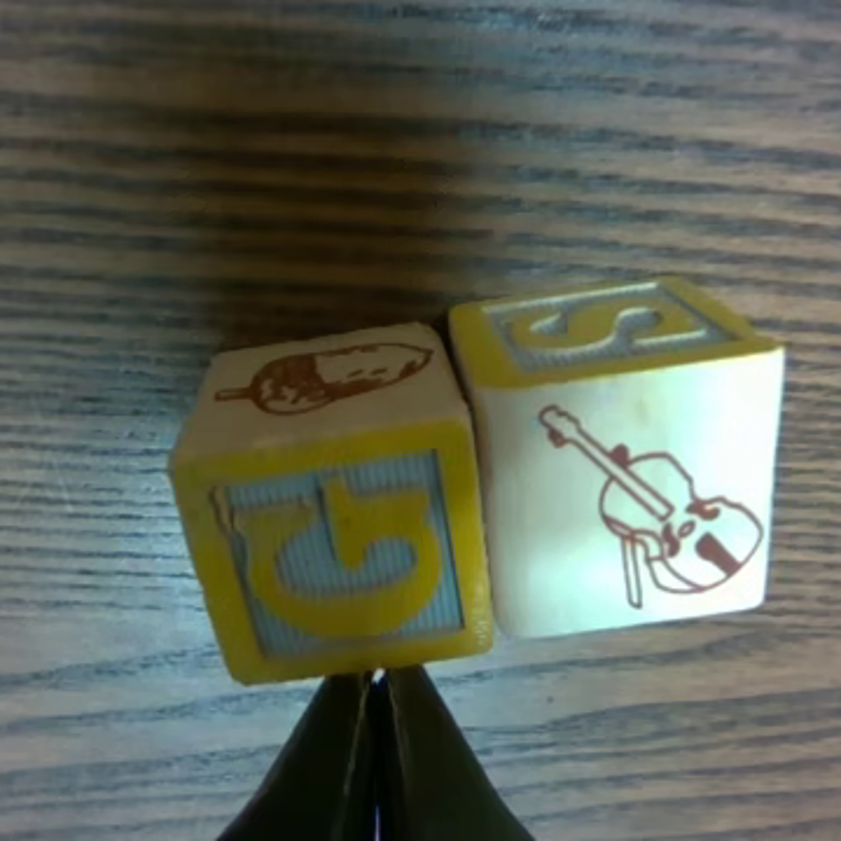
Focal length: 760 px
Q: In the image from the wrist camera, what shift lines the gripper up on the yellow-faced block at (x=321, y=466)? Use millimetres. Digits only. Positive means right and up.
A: [-5, 37]
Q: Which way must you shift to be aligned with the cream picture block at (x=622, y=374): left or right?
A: right
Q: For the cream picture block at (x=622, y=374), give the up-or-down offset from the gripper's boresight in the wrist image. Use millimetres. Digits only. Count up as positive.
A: 45
